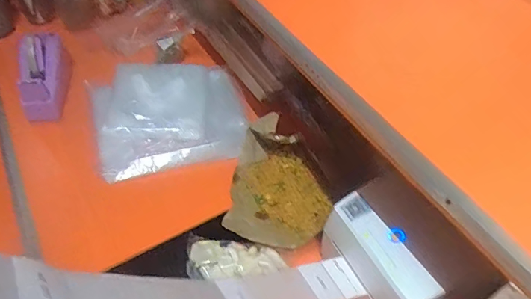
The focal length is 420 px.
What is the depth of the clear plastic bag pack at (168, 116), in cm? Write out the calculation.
Opposite edges: (93, 123), (248, 123)
Actual span ≈ 31.9 cm
Span in the image = 248 - 93 = 155 px
Distance from the camera = focal length × actual span / span in the image = 420 × 31.9 / 155 = 86.4 cm
